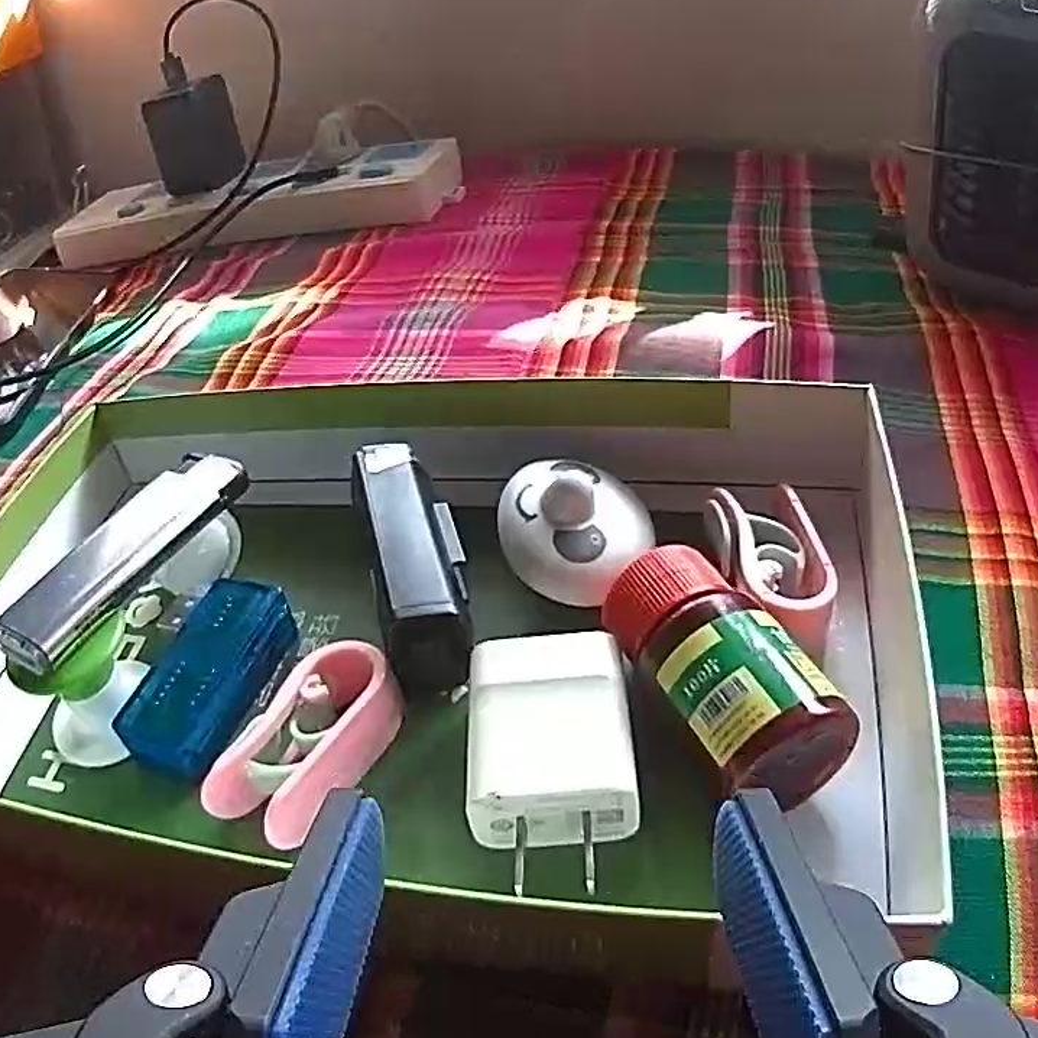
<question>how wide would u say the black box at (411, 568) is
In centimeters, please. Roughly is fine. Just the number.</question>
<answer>2</answer>
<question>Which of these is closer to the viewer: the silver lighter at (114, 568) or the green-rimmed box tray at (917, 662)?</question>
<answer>green-rimmed box tray</answer>
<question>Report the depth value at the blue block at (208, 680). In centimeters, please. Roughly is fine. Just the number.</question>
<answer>20</answer>
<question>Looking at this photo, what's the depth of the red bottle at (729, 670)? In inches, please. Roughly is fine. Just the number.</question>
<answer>6</answer>
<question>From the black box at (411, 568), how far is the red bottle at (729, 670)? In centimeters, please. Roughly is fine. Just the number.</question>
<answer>8</answer>
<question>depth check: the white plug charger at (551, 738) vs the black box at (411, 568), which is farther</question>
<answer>black box</answer>
